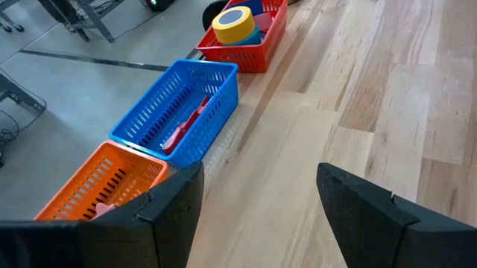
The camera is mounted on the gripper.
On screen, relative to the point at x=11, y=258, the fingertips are higher.
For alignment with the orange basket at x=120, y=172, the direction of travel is left.
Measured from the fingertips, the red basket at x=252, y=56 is 27.5 centimetres away.
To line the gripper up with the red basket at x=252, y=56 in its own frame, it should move 0.6 centimetres to the right and 4.5 centimetres up.
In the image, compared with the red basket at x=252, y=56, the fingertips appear lower.
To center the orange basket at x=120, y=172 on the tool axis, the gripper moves 16.5 centimetres to the left and 9.4 centimetres down.
